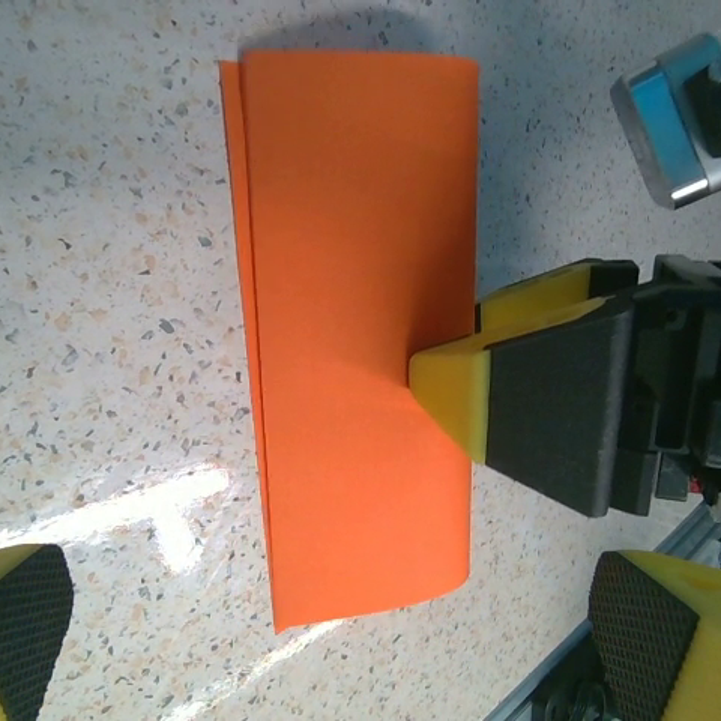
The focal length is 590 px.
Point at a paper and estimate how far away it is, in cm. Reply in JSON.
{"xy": [352, 301], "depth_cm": 18.7}
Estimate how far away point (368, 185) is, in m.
0.181
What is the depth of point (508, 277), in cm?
27.4
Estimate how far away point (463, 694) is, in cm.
31.4
